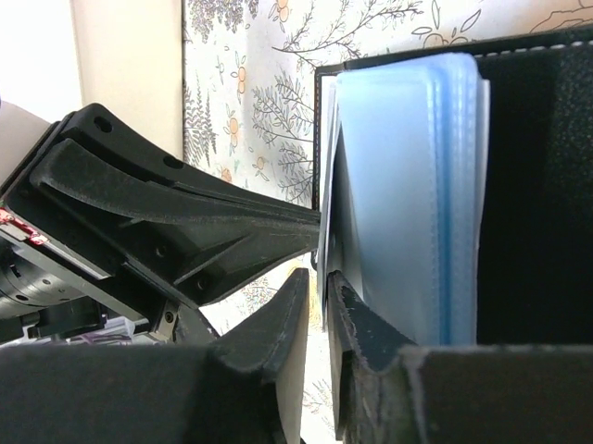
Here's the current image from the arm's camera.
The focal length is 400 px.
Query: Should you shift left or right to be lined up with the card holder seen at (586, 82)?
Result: right
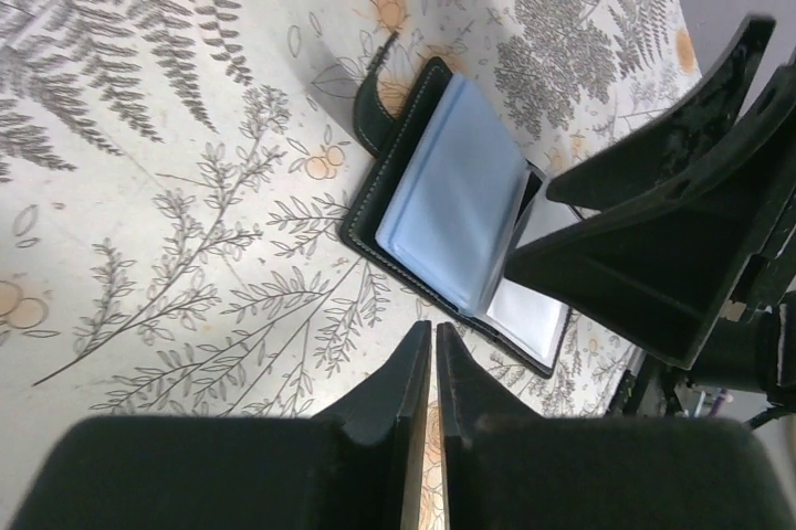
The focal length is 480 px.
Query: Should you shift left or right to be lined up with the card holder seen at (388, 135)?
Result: left
